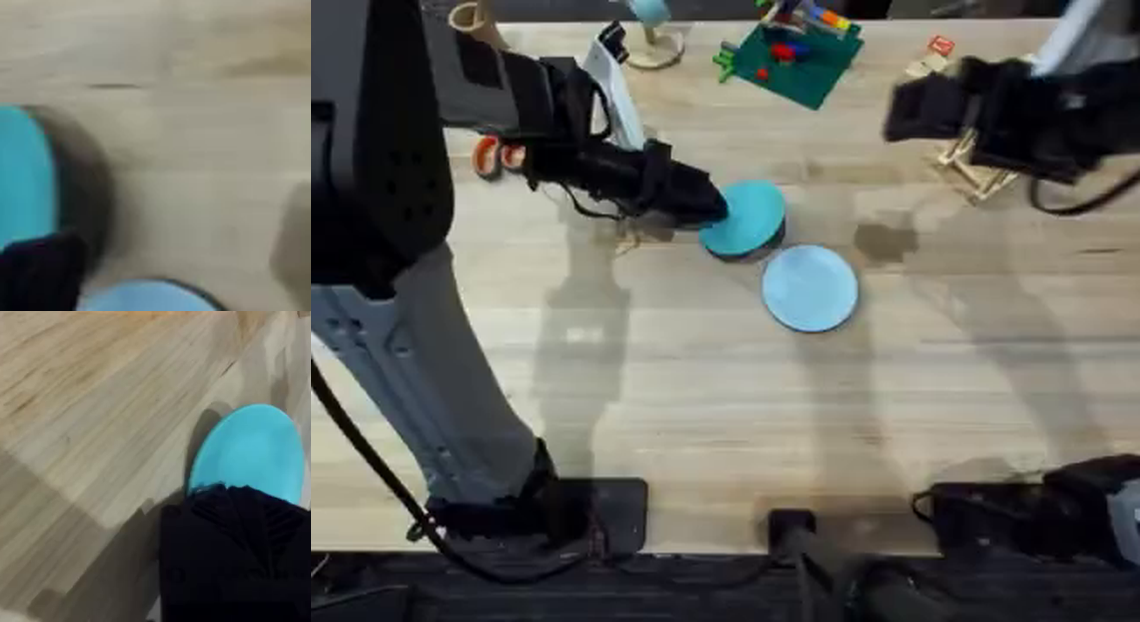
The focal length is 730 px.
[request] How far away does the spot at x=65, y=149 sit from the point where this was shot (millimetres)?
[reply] 404 millimeters
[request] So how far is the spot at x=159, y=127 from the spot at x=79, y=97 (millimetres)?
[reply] 50 millimeters
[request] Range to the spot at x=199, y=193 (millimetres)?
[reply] 367 millimeters
